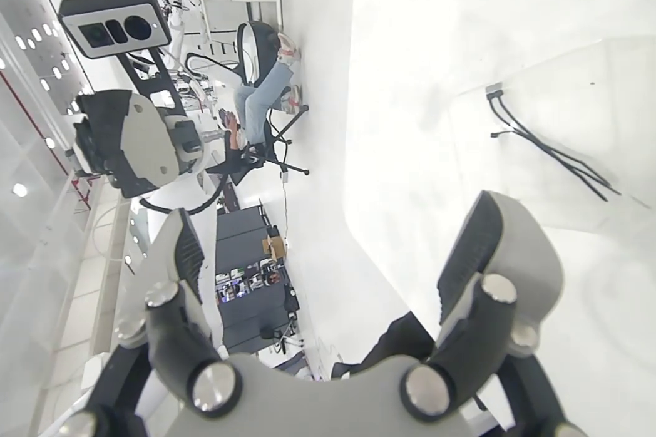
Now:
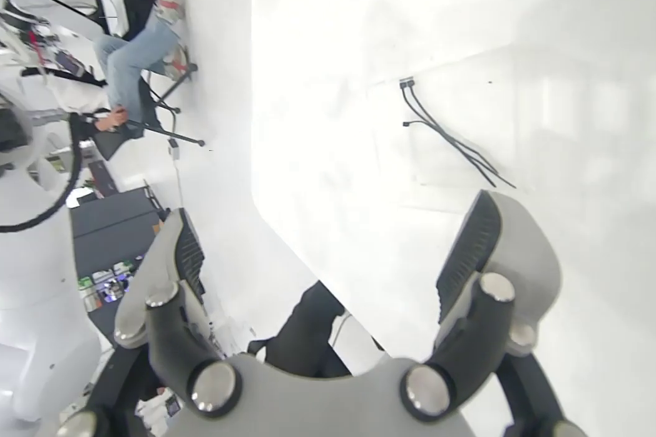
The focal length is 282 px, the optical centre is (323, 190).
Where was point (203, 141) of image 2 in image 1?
[308, 170]
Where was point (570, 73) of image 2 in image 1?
out of view
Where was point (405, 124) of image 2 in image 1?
[494, 135]
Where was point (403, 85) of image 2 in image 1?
[490, 96]
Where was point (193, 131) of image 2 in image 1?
[301, 161]
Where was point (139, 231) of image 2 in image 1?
[252, 244]
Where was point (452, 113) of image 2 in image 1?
[547, 119]
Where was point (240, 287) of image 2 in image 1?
[330, 309]
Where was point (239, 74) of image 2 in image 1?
[342, 104]
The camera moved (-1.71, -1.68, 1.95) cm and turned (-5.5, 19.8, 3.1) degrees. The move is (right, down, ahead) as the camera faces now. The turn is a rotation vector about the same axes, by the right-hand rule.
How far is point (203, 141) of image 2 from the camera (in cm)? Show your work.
In image 1: (308, 170)
Lens distortion: small
Corrected for the turn = (308, 170) rotated by (5.5, -19.8, -3.1) degrees = (201, 143)
Disparity in x = 201 − 203 = -2 px, too small to triangulate
Depth by eye ≈ 246.5 cm
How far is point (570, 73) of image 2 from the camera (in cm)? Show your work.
In image 1: out of view, so can't triangulate
Depth by eye ≈ 14.7 cm
